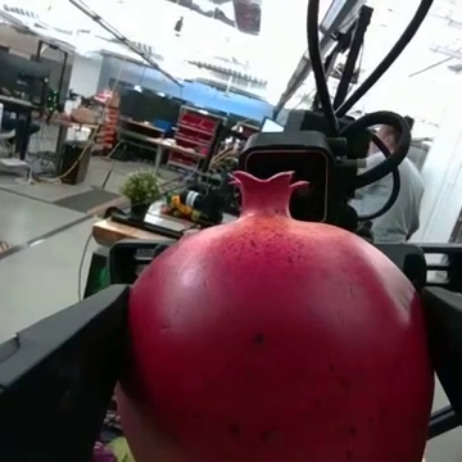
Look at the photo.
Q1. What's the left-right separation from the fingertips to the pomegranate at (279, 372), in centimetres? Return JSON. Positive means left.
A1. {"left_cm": 0.4}

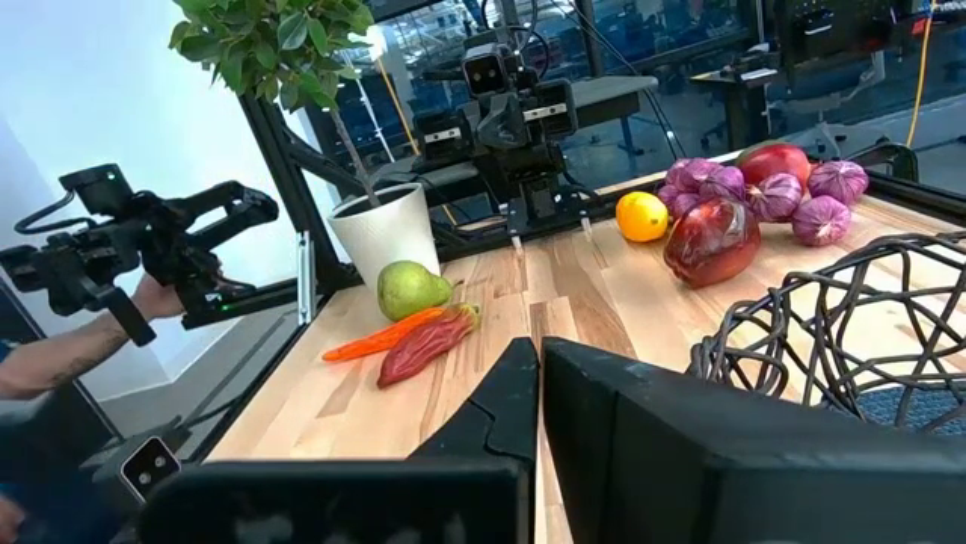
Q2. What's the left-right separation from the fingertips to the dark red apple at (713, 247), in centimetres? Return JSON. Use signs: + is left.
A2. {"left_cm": -19.4}

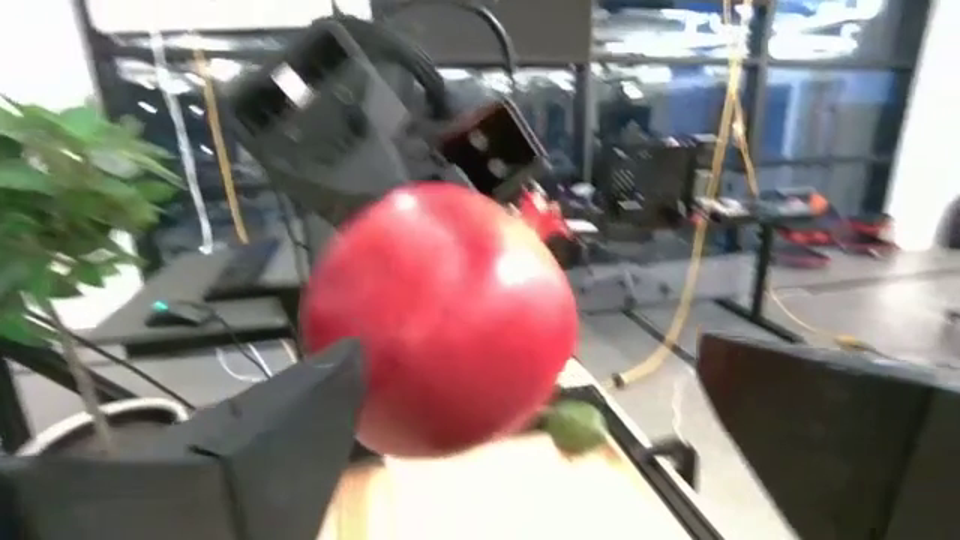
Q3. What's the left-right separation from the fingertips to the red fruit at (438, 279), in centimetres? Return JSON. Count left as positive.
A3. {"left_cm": 2.6}

